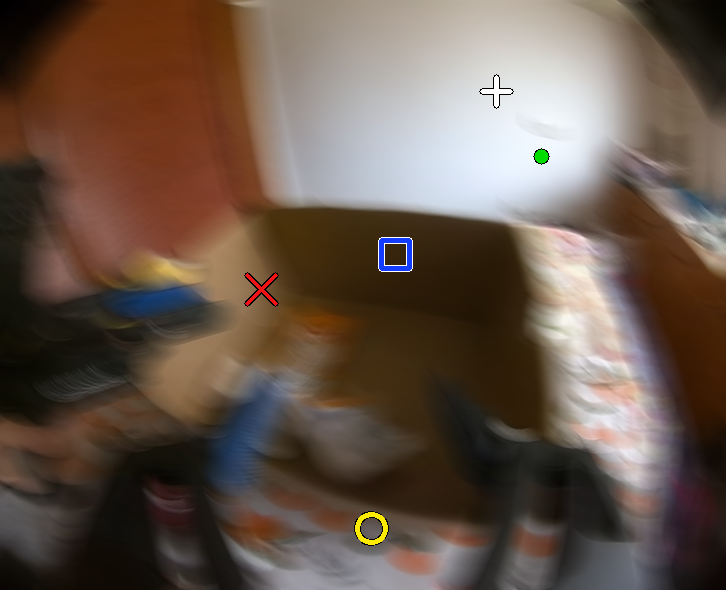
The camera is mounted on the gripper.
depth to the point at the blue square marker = 280 mm.
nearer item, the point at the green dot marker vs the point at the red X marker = The point at the red X marker.
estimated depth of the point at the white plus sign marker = 1154 mm.
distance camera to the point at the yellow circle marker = 154 mm.
